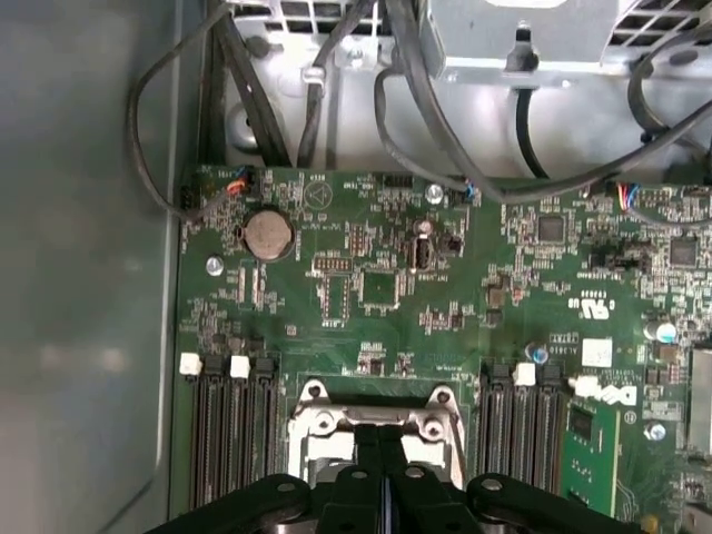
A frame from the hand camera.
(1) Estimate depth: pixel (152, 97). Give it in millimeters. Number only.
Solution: 168
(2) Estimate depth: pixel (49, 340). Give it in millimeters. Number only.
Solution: 119
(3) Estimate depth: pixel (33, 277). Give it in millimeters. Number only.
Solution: 113
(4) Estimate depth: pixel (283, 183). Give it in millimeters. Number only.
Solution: 193
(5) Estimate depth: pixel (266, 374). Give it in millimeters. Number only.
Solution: 187
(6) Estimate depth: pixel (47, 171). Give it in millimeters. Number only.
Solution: 115
